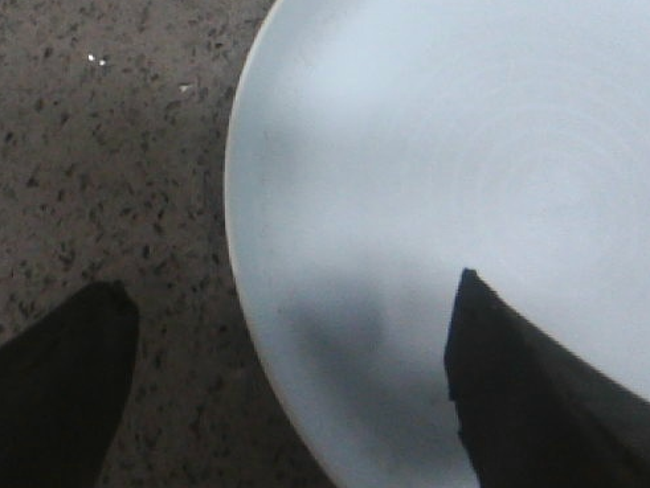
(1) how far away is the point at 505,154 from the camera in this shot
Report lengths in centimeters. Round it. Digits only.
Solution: 18
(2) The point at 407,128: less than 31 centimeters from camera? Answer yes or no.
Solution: yes
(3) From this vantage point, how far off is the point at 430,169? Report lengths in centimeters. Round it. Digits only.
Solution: 18
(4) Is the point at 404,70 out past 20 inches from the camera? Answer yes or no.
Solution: no
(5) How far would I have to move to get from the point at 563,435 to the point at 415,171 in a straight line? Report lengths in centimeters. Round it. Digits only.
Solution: 10
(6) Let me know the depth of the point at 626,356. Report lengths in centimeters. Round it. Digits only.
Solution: 18
